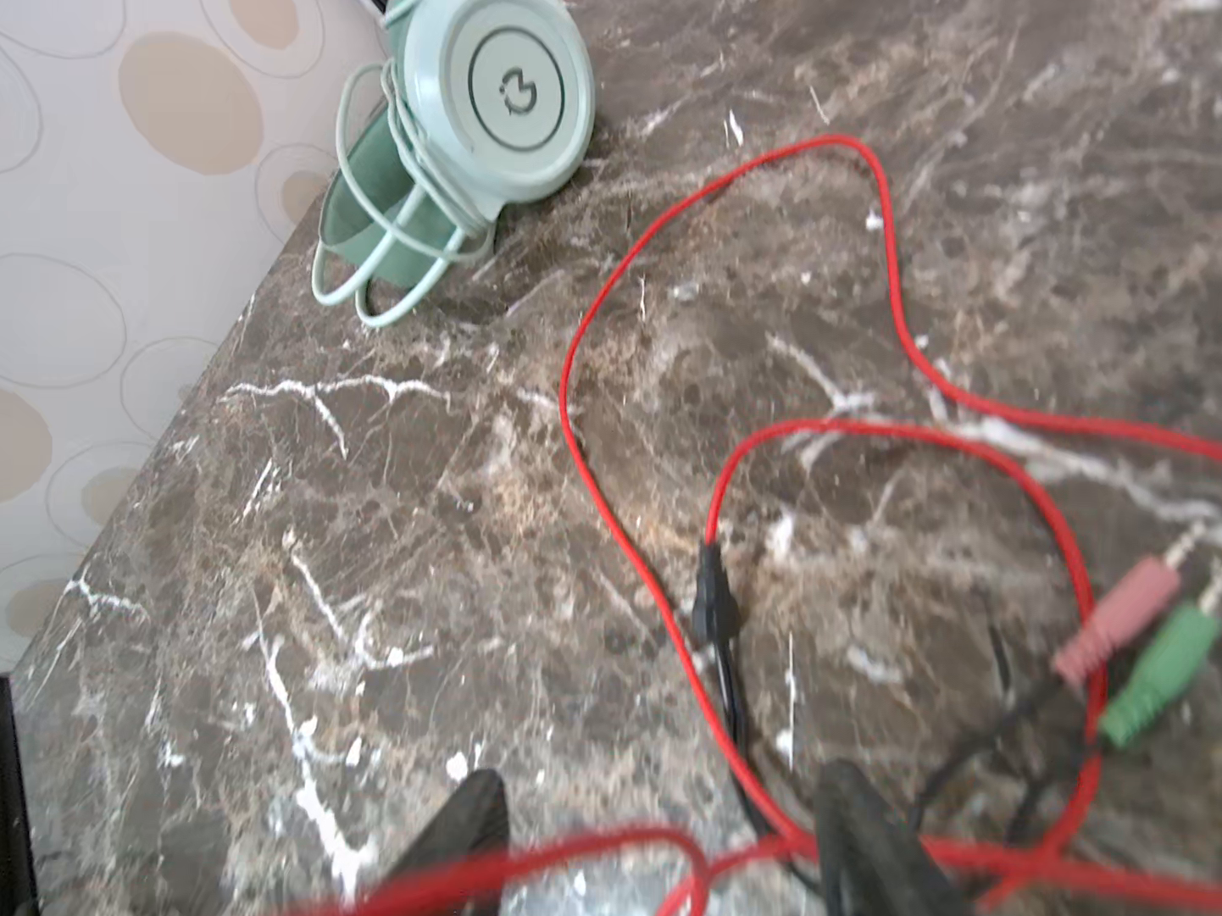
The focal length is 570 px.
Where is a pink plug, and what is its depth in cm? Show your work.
Pixel: (1141, 596)
Opposite edges: (1059, 676), (1196, 543)
Size in the image = √((1196 - 1059)² + (676 - 543)²) = 191 px
Real size ≈ 4.6 cm
Distance from the camera = focal length × real size / size in the image = 570 × 4.6 / 191 = 13.7 cm
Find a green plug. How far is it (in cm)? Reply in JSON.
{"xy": [1174, 657], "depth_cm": 12.7}
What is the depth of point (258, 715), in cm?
29.0
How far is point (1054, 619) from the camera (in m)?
0.145
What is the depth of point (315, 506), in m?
0.339
